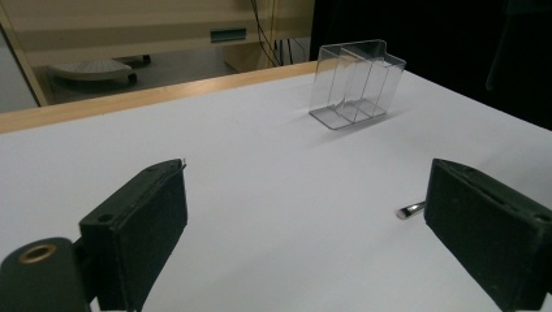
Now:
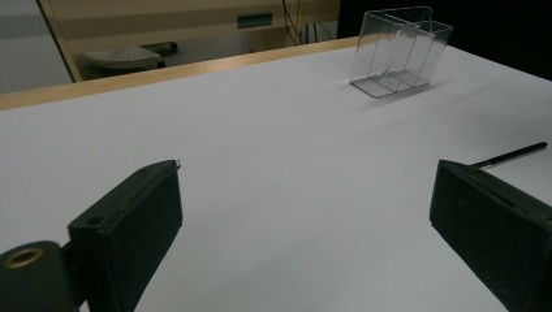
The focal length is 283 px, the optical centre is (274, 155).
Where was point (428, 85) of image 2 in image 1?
[386, 114]
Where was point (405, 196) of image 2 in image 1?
[353, 240]
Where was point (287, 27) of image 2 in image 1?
[260, 43]
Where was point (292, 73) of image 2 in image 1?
[252, 101]
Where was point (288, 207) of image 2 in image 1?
[231, 257]
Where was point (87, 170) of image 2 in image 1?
[13, 220]
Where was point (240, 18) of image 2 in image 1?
[213, 33]
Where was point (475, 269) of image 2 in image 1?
on the gripper
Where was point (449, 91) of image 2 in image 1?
[406, 121]
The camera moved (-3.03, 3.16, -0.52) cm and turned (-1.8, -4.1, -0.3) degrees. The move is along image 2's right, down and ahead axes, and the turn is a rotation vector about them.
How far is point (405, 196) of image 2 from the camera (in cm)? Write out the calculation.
Match in image 1: (353, 240)
Lens distortion: small
Without the rotation = (353, 240) rotated by (1.8, 4.1, 0.3) degrees = (374, 233)
Parallax in y = 233 - 196 = 37 px
Pixels from centre = 233 - 155 = 78 px
Depth = (focal length * move down - pixels from centre * move ahead) / parallax = (283 * 3.16 - 78 * (-0.52)) / 37 = (894.28 - (-40.56)) / 37 = 934.84 / 37 = 25.3 cm
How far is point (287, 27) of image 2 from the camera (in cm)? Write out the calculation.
Match in image 1: (260, 43)
Lens distortion: small
Without the rotation = (260, 43) rotated by (1.8, 4.1, 0.3) degrees = (281, 33)
Parallax in x = 281 - 287 = -6 px, too small to triangulate
Depth by eye ≈ 169.4 cm
